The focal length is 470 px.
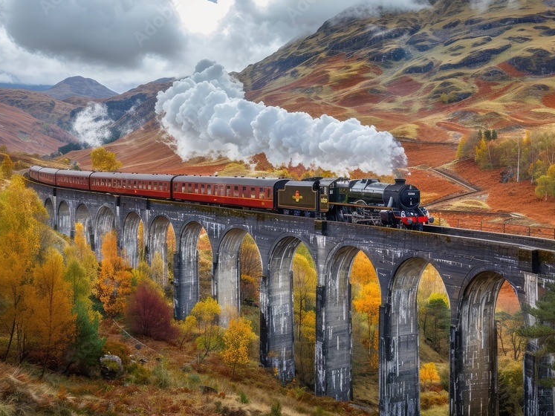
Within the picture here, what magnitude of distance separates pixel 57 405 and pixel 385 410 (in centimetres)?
1519

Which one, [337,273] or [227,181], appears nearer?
[337,273]

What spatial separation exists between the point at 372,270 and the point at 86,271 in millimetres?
24688

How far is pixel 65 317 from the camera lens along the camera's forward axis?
850 inches

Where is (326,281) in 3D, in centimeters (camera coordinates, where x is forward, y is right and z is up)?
(2619, 269, -405)

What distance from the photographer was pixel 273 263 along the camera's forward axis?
29806 millimetres

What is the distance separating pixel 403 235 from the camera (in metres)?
22.0

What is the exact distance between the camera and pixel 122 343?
29.6 metres

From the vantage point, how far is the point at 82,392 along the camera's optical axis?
1835cm

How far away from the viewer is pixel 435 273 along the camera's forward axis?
56.8 m

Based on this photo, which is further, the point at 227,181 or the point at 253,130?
the point at 253,130

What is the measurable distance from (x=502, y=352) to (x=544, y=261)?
79.1 feet

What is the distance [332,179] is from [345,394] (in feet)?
41.0

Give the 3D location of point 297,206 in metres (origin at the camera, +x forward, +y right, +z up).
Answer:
(28.62, 1.20, 0.11)

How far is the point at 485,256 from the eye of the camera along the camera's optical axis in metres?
18.8

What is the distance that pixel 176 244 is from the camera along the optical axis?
122 feet

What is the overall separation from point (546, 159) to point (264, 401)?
73.9 m

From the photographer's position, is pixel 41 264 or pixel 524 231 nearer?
pixel 41 264

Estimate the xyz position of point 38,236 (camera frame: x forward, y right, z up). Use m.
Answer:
(28.38, -14.82, -1.77)

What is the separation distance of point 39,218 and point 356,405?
31745 mm

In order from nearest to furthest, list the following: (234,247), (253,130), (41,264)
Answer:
(41,264) < (234,247) < (253,130)

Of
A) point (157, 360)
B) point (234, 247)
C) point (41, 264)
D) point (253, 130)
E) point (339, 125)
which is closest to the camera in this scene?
point (41, 264)

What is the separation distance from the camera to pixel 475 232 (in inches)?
961
